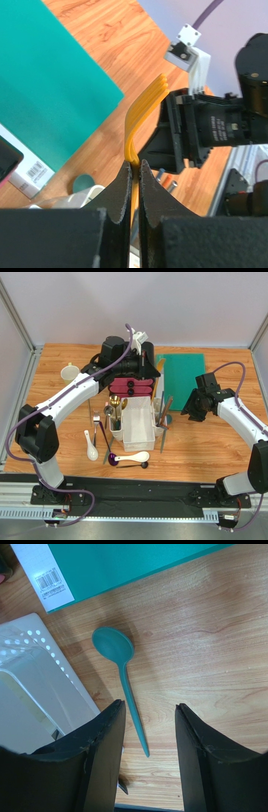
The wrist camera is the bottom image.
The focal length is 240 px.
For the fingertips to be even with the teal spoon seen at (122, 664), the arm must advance 84 mm.
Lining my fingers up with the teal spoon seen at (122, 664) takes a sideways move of 28 mm to the left.
